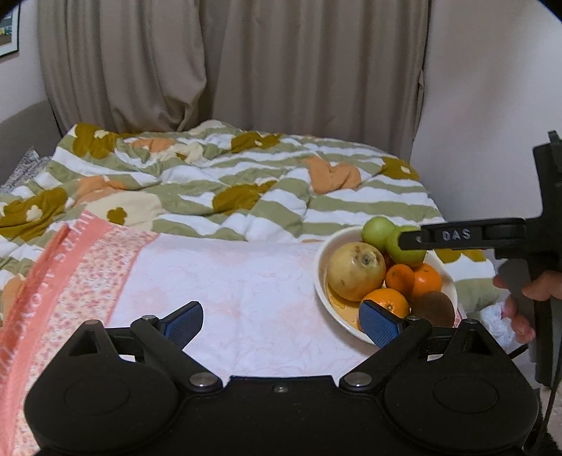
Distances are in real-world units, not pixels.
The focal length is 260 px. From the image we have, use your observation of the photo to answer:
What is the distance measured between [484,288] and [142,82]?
5.139ft

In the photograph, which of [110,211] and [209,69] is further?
[209,69]

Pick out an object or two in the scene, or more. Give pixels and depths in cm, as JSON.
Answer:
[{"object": "heaped fruit bowl", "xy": [321, 281], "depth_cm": 30.8}]

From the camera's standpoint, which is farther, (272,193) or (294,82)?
(294,82)

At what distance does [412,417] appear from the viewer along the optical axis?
0.143 feet

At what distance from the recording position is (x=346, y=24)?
2.953 feet

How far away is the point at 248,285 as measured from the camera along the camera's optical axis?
0.330 m

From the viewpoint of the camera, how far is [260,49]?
1.031m

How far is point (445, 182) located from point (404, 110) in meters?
0.487

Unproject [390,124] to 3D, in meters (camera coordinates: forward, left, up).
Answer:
(1.276, -0.612, 0.679)

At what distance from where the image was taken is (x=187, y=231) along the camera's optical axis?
2.204ft

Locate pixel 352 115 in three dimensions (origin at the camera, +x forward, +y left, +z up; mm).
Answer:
(1271, -387, 702)

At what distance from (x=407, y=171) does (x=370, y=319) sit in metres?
1.085

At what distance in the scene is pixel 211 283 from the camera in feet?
1.073

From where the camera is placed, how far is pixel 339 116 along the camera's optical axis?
1279 mm

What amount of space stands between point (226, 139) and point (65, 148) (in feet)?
2.455

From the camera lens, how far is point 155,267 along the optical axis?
341 mm

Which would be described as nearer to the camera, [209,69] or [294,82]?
[209,69]
